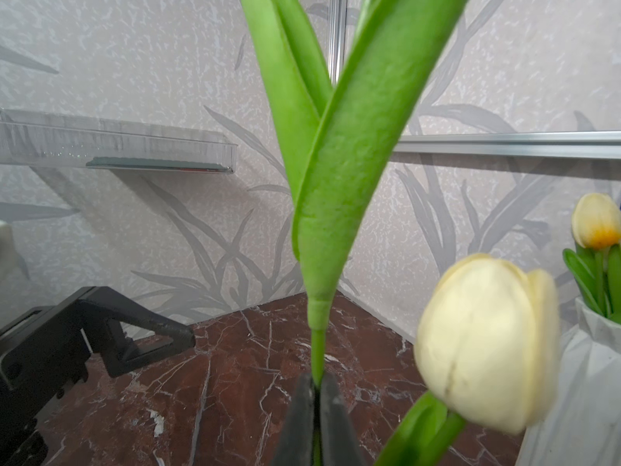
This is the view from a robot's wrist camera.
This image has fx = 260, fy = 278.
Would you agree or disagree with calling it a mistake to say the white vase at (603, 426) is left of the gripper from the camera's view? agree
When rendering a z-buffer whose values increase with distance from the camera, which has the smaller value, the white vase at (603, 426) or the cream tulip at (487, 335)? the cream tulip
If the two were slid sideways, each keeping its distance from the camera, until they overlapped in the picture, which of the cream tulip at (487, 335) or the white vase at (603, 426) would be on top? the cream tulip
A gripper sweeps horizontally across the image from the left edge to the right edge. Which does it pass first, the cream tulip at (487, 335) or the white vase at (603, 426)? the cream tulip
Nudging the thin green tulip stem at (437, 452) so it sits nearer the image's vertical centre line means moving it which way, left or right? left
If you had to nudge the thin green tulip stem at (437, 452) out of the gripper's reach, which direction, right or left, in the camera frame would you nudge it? right
